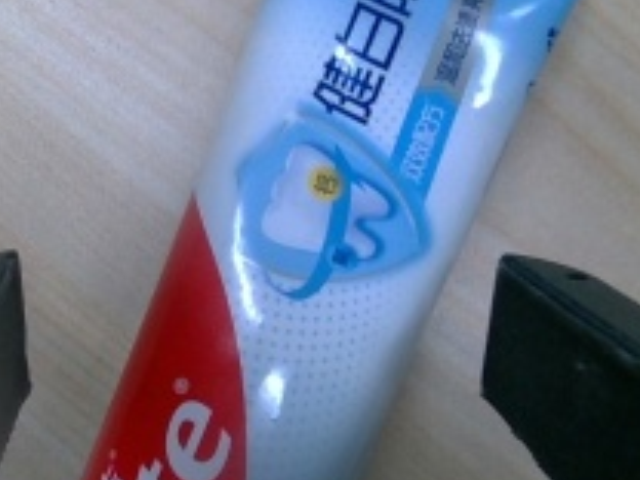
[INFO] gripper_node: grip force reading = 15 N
**Estimate how far from the lens the tube at (x=315, y=272) is.**
10.4 centimetres

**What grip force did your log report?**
15 N

**Compute the depth of the spot at pixel (x=303, y=127) in camera coordinates.**
10.9 centimetres

**Please report the distance between the lens and the spot at pixel (x=127, y=72).**
12.7 centimetres

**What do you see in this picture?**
A red, white and light blue toothpaste tube with a tooth graphic and Chinese writing lies on a pale wood-like surface between my two dark gripper fingers.

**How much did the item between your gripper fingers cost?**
I can't tell from the photo.

**What depth would a depth sensor at the camera report for the spot at pixel (x=303, y=416)?**
9.9 centimetres

